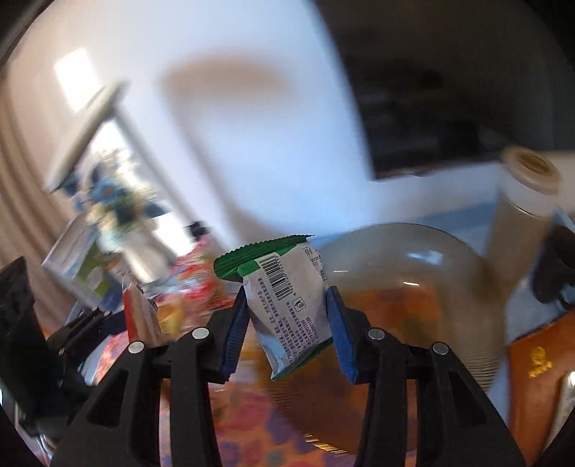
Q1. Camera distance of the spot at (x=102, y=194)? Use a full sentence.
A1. Seen from the camera, the spot at (x=102, y=194) lies at a depth of 31.7cm.

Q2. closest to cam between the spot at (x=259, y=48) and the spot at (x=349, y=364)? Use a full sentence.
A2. Comparing the spot at (x=259, y=48) and the spot at (x=349, y=364), the smaller distance from the camera belongs to the spot at (x=349, y=364).

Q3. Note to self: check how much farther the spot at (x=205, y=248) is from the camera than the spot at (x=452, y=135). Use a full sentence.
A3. In this image, the spot at (x=205, y=248) is behind the spot at (x=452, y=135) by roughly 19.9cm.

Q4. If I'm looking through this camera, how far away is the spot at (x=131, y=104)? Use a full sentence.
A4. Along the camera's viewing axis, the spot at (x=131, y=104) is 26.7cm out.

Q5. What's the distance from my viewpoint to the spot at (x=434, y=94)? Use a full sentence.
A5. Seen from the camera, the spot at (x=434, y=94) lies at a depth of 14.2cm.

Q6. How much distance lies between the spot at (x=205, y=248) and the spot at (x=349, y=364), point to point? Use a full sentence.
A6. A string stretched from the spot at (x=205, y=248) to the spot at (x=349, y=364) would measure 33.8cm.

